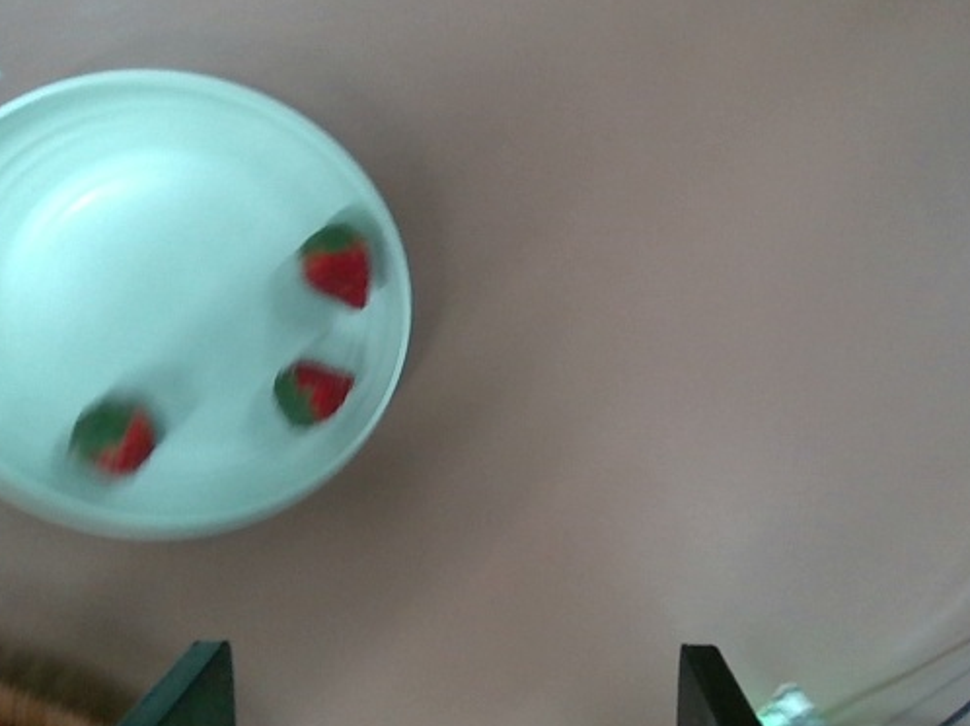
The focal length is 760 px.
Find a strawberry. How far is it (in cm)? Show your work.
Location: (334, 257)
Edge pixels: (334, 224), (334, 296)
Size in pixels = 296 − 224 = 72 px
Physical size ≈ 3.2 cm
Distance = focal length × physical size ÷ size in pixels = 760 × 3.2 ÷ 72 = 33.8 cm
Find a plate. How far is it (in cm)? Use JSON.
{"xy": [96, 244], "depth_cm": 31.3}
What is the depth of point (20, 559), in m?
0.346
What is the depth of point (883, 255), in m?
0.481
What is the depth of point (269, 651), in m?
0.411
